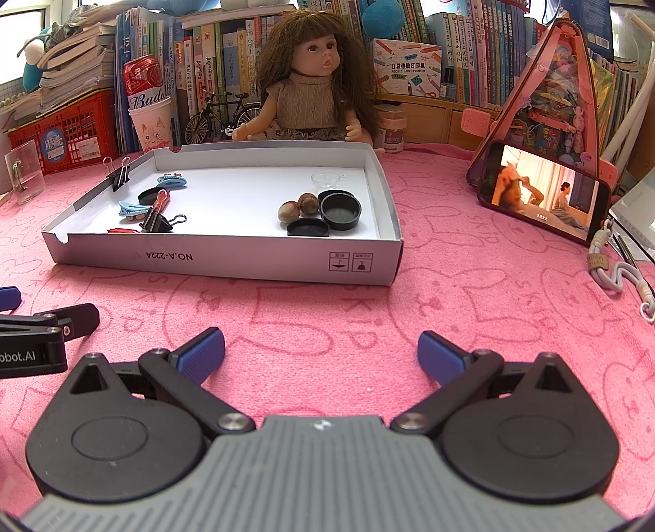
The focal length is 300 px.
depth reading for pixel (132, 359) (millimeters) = 140
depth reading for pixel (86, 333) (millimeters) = 142
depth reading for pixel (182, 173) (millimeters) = 362
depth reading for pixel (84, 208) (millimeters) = 242
